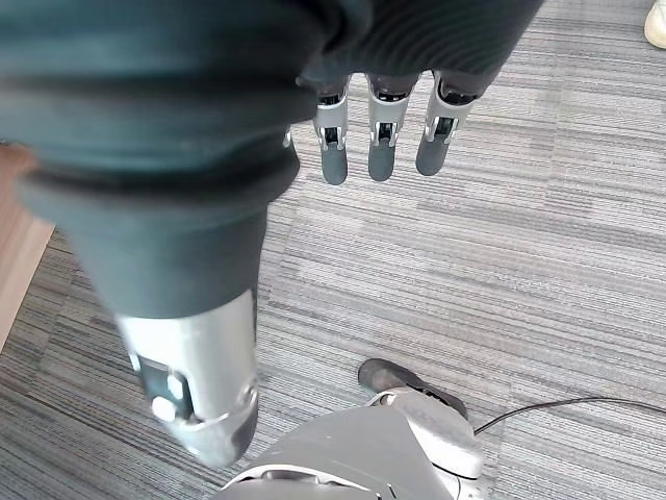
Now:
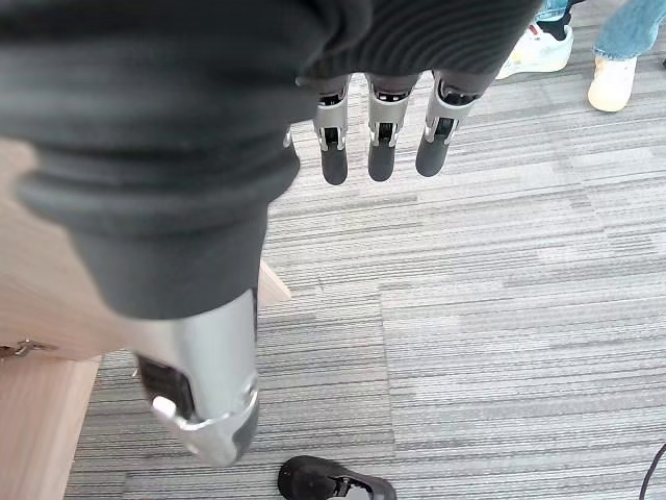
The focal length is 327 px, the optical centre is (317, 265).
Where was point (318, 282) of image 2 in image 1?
hidden
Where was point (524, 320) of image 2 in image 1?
[417, 242]
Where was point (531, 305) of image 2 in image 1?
[430, 231]
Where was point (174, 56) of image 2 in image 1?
on the gripper
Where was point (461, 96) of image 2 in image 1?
on the gripper
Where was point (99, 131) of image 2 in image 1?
on the gripper
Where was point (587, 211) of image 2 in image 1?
[542, 156]
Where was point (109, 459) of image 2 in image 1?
[70, 249]
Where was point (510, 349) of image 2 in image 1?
[390, 262]
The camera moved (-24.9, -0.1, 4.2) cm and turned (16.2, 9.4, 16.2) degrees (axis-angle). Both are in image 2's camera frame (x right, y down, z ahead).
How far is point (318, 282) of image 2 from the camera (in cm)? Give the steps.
In image 1: hidden, so can't triangulate
Depth by eye ≈ 59.6 cm
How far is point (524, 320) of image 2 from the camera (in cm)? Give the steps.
In image 1: (417, 242)
Lens distortion: small
Corrected for the turn = (417, 242) rotated by (-16.2, -9.4, -16.2) degrees = (365, 314)
Shift in x = 365 - 524 = -159 px
Pixels from centre = 365 - 317 = 48 px
Depth = (focal length × move right - pixels from centre × move ahead) / shift = (327 × (-24.9) - 48 × 4.2) / (-159) = (-8142.3 - 201.6) / (-159) = -8343.9 / (-159) = 52.5 cm
